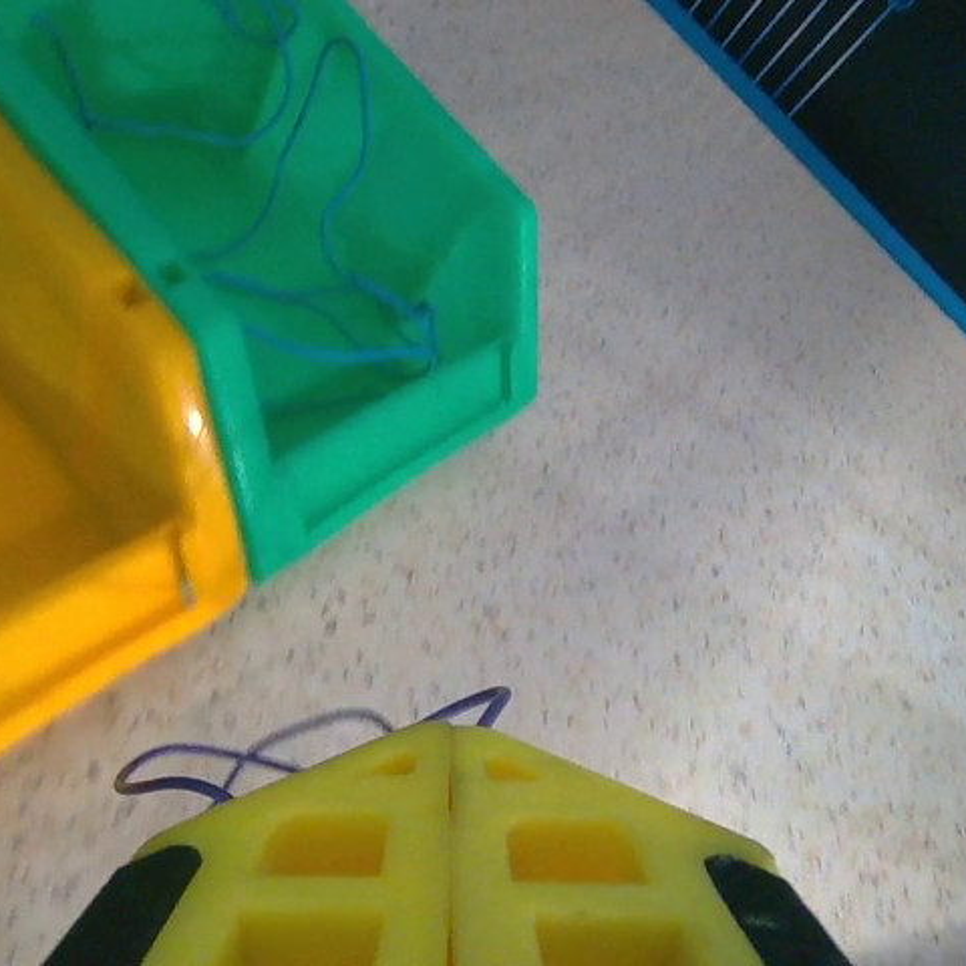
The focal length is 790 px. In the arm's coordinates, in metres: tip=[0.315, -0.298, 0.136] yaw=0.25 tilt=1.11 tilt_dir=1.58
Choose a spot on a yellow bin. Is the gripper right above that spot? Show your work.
Yellow bin: pixel (17, 528)
Going straight down, the gripper lands at: (227, 877)
Offset right in the picture ≈ -0.068 m
Offset up in the picture ≈ 0.075 m
Picture right, in the arm's axes = (cos(yaw), sin(yaw)) = (cos(0.25), sin(0.25)) = (0.969, 0.247)
Picture up, in the arm's axes = (-sin(yaw), cos(yaw)) = (-0.247, 0.969)
Move = offset right × picture right + offset up × picture up = -0.068 × (0.969, 0.247) + 0.075 × (-0.247, 0.969) = (-0.084, 0.056) m
New position = tip + move = (0.315, -0.298) + (-0.084, 0.056) = (0.231, -0.242) m
Length of the move = √((-0.084)² + 0.056²) = 0.101 m
Lined up (within 0.02 m)? 0.101 ≥ 0.02, so no
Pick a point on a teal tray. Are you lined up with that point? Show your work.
Teal tray: pixel (101, 81)
Going straight down, the gripper lands at: (227, 877)
Offset right in the picture ≈ -0.086 m
Offset up in the picture ≈ 0.224 m
Picture right, in the arm's axes = (cos(yaw), sin(yaw)) = (cos(0.25), sin(0.25)) = (0.969, 0.247)
Picture up, in the arm's axes = (-sin(yaw), cos(yaw)) = (-0.247, 0.969)
Move = offset right × picture right + offset up × picture up = -0.086 × (0.969, 0.247) + 0.224 × (-0.247, 0.969) = (-0.139, 0.196) m
New position = tip + move = (0.315, -0.298) + (-0.139, 0.196) = (0.176, -0.102) m
Length of the move = √((-0.139)² + 0.196²) = 0.240 m
Lined up (within 0.02 m)? 0.240 ≥ 0.02, so no
